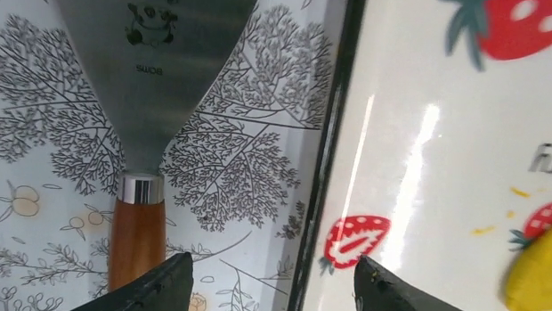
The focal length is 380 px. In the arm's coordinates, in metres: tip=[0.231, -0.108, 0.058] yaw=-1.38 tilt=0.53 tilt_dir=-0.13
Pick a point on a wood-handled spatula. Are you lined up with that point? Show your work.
Wood-handled spatula: pixel (155, 42)
Going straight down, the gripper lands at: (254, 218)
Error right in the picture ≈ -0.039 m
Error up in the picture ≈ 0.080 m
Picture right, in the arm's axes = (cos(yaw), sin(yaw)) = (cos(-1.38), sin(-1.38)) = (0.190, -0.982)
Picture up, in the arm's axes = (-sin(yaw), cos(yaw)) = (0.982, 0.190)
Move = error right · picture right + error up · picture up = -0.039 · (0.190, -0.982) + 0.080 · (0.982, 0.190) = (0.071, 0.053) m
Goal = tip + move = (0.231, -0.108) + (0.071, 0.053) = (0.302, -0.055) m
Length of the move = √(0.071² + 0.053²) = 0.089 m
Lined up (within 0.02 m)? 0.089 ≥ 0.02, so no
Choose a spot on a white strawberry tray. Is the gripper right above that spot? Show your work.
White strawberry tray: pixel (492, 133)
Going straight down, the gripper lands at: (254, 218)
Error right in the picture ≈ 0.120 m
Error up in the picture ≈ 0.040 m
Picture right, in the arm's axes = (cos(yaw), sin(yaw)) = (cos(-1.38), sin(-1.38)) = (0.190, -0.982)
Picture up, in the arm's axes = (-sin(yaw), cos(yaw)) = (0.982, 0.190)
Move = error right · picture right + error up · picture up = 0.120 · (0.190, -0.982) + 0.040 · (0.982, 0.190) = (0.062, -0.110) m
Goal = tip + move = (0.231, -0.108) + (0.062, -0.110) = (0.293, -0.218) m
Length of the move = √(0.062² + (-0.110)²) = 0.126 m
Lined up (within 0.02 m)? 0.126 ≥ 0.02, so no
